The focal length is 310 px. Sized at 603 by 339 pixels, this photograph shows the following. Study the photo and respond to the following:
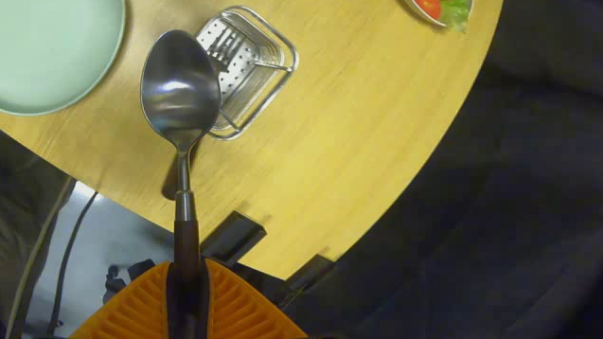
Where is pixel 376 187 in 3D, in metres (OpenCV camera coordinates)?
(0.116, 0.033, 0.468)

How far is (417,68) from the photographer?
404 mm

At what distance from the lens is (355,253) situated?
617 mm

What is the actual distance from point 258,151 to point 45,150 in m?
0.251

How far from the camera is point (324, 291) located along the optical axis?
0.607m

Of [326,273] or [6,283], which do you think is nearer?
[6,283]

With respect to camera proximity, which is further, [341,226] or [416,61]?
[341,226]

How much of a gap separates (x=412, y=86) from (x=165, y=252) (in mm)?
1144

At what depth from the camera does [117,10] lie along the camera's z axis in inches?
8.58

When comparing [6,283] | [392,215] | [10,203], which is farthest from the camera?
[392,215]

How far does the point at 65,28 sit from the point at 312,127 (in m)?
0.310

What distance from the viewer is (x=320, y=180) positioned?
1.383 feet

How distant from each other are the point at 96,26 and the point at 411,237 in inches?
29.35

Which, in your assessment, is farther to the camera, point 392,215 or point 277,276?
point 392,215

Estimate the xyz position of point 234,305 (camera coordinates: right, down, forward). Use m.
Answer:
(-0.020, 0.057, 0.102)

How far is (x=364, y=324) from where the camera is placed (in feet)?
2.285

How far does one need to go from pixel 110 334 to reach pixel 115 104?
0.281 meters

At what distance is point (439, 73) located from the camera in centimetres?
42.6

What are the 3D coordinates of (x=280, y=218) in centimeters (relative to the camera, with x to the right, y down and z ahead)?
(-2.6, 7.7, 42.6)

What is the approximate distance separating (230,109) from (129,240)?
102.6cm

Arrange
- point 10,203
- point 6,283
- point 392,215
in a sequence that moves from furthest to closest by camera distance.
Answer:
point 392,215 → point 10,203 → point 6,283

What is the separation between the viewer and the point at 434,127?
464 millimetres

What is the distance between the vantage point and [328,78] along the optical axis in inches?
14.10
